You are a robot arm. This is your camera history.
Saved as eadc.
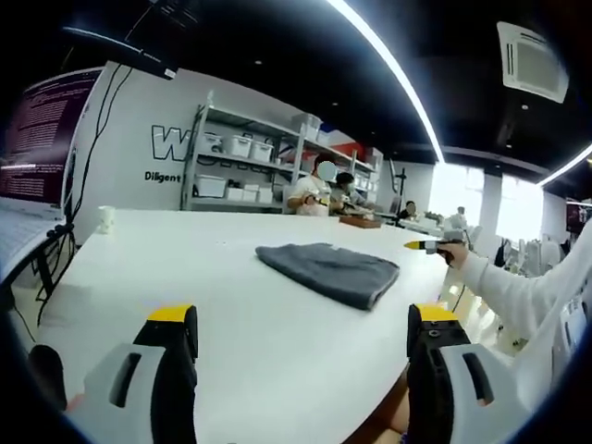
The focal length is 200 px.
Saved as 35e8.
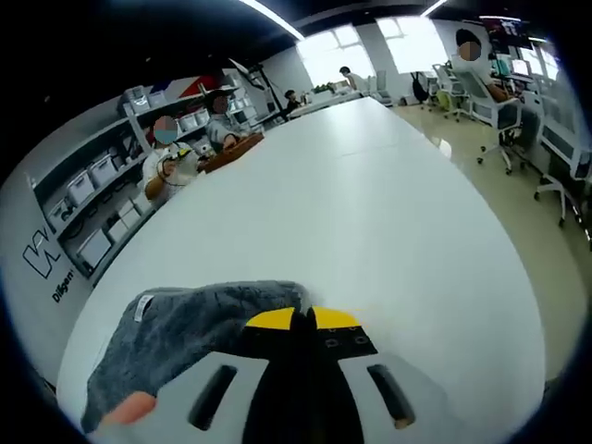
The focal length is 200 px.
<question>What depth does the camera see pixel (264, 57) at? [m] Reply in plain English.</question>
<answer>It's about 4.22 meters away.</answer>
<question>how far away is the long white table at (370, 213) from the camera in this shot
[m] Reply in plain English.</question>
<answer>The camera is 0.20 meters from the long white table at (370, 213).</answer>
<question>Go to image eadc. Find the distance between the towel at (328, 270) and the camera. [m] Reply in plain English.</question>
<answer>That's 0.45 meters.</answer>
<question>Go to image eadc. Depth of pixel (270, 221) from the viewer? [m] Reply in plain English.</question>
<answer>Maybe 1.16 meters.</answer>
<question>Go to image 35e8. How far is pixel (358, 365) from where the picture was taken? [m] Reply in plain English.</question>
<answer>I'd estimate 0.05 meters.</answer>
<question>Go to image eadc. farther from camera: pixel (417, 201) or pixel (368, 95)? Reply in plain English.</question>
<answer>Pixel (417, 201) is the more distant one.</answer>
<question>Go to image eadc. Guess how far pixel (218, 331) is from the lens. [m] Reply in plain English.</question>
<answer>About 0.23 meters from the camera.</answer>
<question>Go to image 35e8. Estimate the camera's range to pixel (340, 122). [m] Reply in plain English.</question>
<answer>Roughly 0.64 meters.</answer>
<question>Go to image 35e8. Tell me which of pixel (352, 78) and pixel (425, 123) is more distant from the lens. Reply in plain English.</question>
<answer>Pixel (352, 78) is farther.</answer>
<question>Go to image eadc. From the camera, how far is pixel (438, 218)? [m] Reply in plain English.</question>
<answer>Approximately 3.31 meters.</answer>
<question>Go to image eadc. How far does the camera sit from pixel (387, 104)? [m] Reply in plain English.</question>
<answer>Maybe 2.87 meters.</answer>
